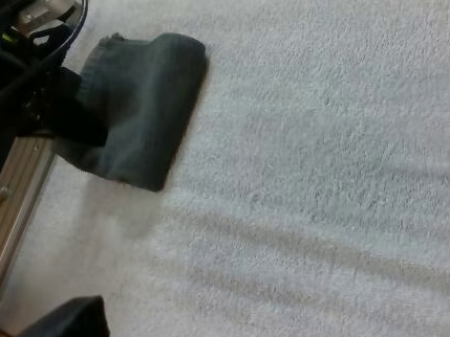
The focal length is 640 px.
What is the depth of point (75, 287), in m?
0.59
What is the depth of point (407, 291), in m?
0.39
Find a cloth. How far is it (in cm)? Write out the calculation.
Position in the image: (141, 85)
Edge pixels: (106, 177), (157, 36)
Span in pixels = √((157 − 106)² + (177 − 36)²) = 150 px
Physical span ≈ 14.0 cm
Distance from the camera = focal length × physical span ÷ span in pixels = 640 × 14.0 ÷ 150 = 59.7 cm
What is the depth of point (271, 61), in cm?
54.9
